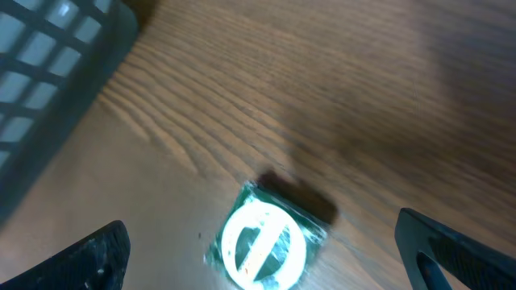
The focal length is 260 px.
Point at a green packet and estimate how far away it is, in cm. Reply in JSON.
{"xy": [268, 242], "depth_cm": 16.6}
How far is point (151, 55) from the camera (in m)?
0.260
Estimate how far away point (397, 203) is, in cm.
16.9
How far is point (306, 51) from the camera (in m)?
0.210
